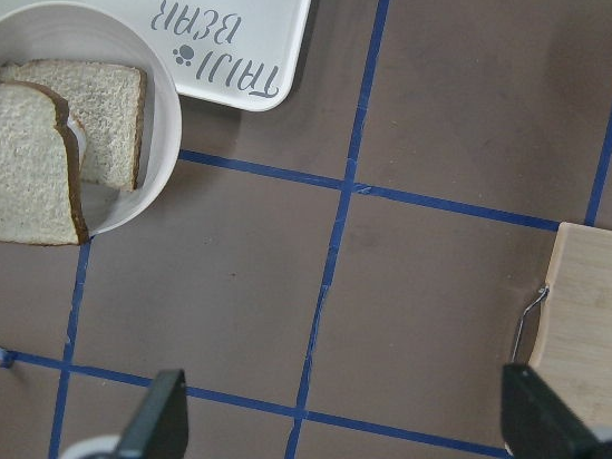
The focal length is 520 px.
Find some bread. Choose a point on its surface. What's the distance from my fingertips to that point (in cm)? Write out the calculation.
Where the fingertips would meet: at (341, 381), depth ~ 16.0 cm
Bread: at (16, 157), depth ~ 40.3 cm
Forward = object depth - fingertip depth = 40.3 - 16.0 = 24.3 cm
Right of the fingertips ~ -23.8 cm
Down from the fingertips ~ -8.4 cm
Total distance = sqrt(forward**2 + right**2 + down**2) = sqrt(24.3**2 + (-23.8)**2 + (-8.4)**2) = 35.0 cm
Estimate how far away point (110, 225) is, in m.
0.44
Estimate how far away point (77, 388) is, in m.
0.53
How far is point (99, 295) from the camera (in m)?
0.52
